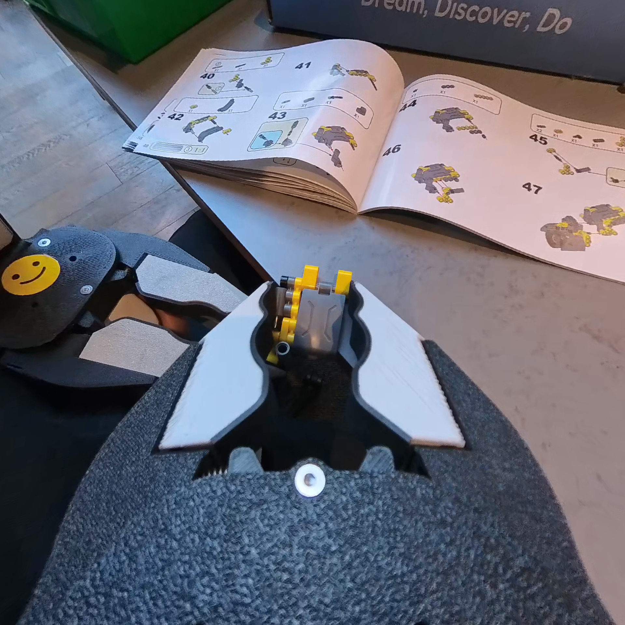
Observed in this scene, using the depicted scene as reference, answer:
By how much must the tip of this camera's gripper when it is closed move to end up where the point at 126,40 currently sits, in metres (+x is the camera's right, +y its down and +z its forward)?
(-0.157, -0.216, 0.068)

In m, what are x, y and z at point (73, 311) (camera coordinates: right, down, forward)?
(-0.123, -0.001, 0.135)

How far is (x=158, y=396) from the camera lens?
7.3 centimetres

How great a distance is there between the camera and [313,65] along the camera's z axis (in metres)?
0.190

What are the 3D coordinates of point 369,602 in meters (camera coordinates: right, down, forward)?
(0.008, 0.042, 0.038)

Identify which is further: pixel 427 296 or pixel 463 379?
pixel 427 296

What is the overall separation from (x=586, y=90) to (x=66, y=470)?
1.327 ft

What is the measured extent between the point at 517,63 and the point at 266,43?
0.699ft

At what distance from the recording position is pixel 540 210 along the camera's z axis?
0.163m

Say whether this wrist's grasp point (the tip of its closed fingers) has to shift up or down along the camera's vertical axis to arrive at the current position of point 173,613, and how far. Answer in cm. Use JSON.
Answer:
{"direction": "down", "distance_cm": 5.6}

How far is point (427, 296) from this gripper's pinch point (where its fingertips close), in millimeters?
67

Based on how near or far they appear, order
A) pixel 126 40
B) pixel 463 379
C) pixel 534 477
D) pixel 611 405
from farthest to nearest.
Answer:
pixel 126 40, pixel 611 405, pixel 463 379, pixel 534 477

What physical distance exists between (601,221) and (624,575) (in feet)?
0.586

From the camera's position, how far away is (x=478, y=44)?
206mm

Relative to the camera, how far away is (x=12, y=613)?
3.17 inches

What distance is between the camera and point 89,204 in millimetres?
1059

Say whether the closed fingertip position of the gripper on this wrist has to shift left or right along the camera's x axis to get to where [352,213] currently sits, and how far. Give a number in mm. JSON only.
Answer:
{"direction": "right", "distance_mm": 26}

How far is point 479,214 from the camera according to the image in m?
0.156

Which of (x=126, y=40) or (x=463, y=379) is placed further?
(x=126, y=40)

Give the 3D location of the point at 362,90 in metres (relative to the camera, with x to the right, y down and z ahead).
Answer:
(0.033, -0.149, 0.176)

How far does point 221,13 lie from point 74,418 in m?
0.373

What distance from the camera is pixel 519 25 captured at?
18.9 centimetres

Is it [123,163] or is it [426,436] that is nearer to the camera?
[426,436]

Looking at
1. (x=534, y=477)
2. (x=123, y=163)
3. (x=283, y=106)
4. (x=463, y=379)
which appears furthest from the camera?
(x=123, y=163)

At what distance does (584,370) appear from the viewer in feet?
0.439

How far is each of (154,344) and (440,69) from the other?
298 millimetres

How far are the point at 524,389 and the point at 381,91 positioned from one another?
21.0 centimetres
